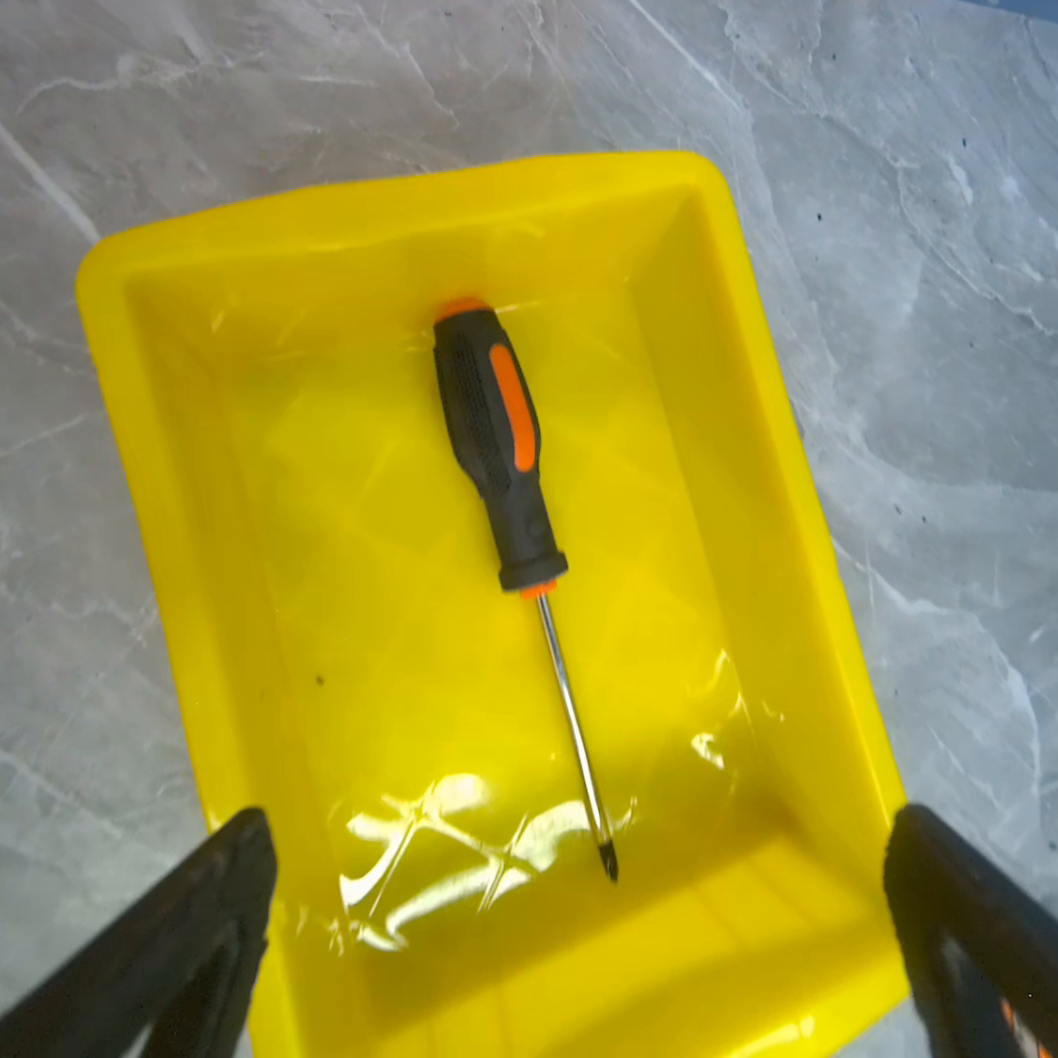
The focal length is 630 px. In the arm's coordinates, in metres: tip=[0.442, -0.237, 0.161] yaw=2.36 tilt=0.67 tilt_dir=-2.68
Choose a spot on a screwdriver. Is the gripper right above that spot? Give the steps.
Screwdriver: pixel (500, 458)
Going straight down, the gripper lands at: (484, 700)
Offset right in the image ~ 0.000 m
Offset up in the image ~ 0.079 m
Image right, in the arm's axes = (cos(yaw), sin(yaw)) = (cos(2.36), sin(2.36)) = (-0.710, 0.704)
Image up, in the arm's axes = (-sin(yaw), cos(yaw)) = (-0.704, -0.710)
Move = offset right * image right + offset up * image up = 0.000 * (-0.710, 0.704) + 0.079 * (-0.704, -0.710) = (-0.056, -0.056) m
Target = tip + move = (0.442, -0.237) + (-0.056, -0.056) = (0.386, -0.293) m
Distance to move = sqrt((-0.056)**2 + (-0.056)**2) = 0.079 m
Lined up (within 0.02 m)? 0.079 >= 0.02, so no
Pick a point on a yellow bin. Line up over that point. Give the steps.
Yellow bin: pixel (387, 187)
Going straight down, the gripper lands at: (484, 700)
Offset right in the image ~ -0.038 m
Offset up in the image ~ 0.139 m
Image right, in the arm's axes = (cos(yaw), sin(yaw)) = (cos(2.36), sin(2.36)) = (-0.710, 0.704)
Image up, in the arm's axes = (-sin(yaw), cos(yaw)) = (-0.704, -0.710)
Move = offset right * image right + offset up * image up = -0.038 * (-0.710, 0.704) + 0.139 * (-0.704, -0.710) = (-0.071, -0.125) m
Target = tip + move = (0.442, -0.237) + (-0.071, -0.125) = (0.371, -0.362) m
Distance to move = sqrt((-0.071)**2 + (-0.125)**2) = 0.144 m
Already lined up (within 0.02 m)? 0.144 >= 0.02, so no
